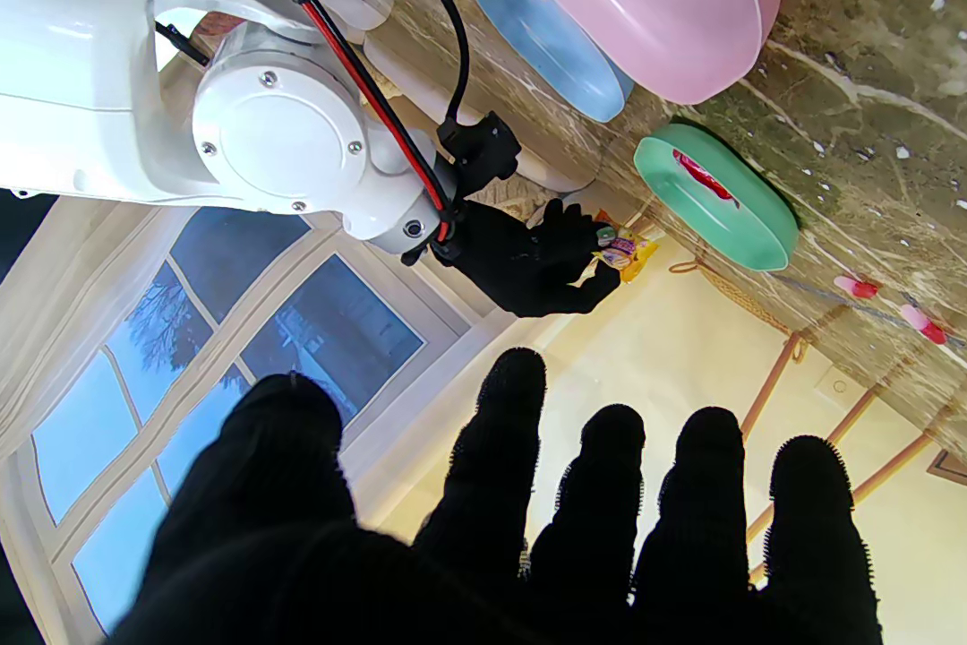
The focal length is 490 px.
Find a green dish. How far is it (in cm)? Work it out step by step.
Location: (730, 218)
Endpoints: (650, 135), (788, 258)
Size in the image = sqrt((788 - 650)**2 + (258 - 135)**2) = 185 px
Physical size ~ 11.9 cm
Distance = focal length * physical size / size in the image = 490 * 11.9 / 185 = 31.5 cm
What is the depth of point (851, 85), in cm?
18.1
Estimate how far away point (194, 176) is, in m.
0.242
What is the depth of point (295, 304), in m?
0.736
